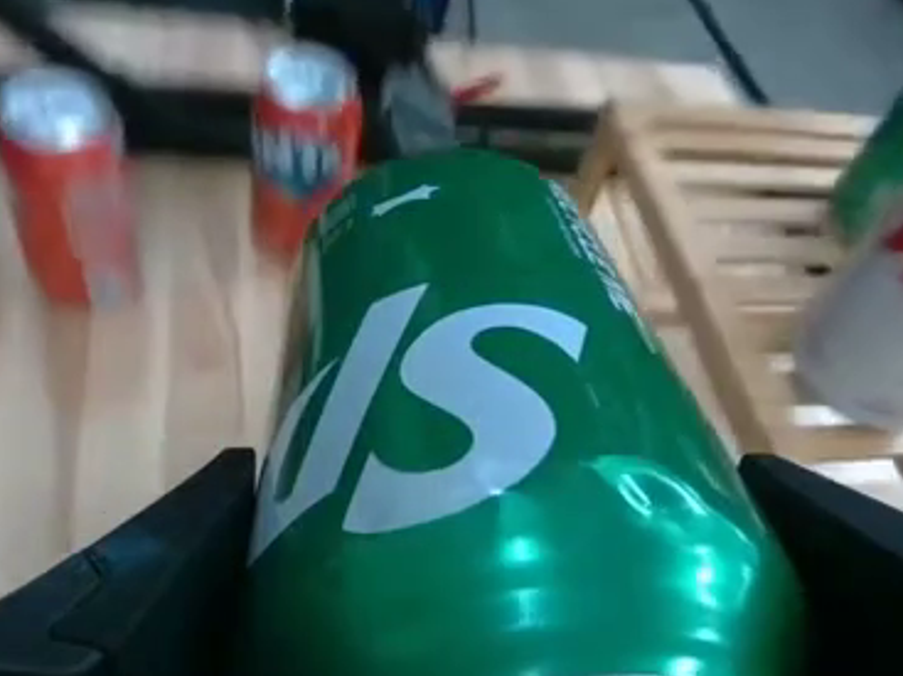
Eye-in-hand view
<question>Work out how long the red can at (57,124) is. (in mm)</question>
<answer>136</answer>
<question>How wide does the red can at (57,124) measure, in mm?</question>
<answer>58</answer>
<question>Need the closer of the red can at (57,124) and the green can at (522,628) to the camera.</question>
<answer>green can</answer>
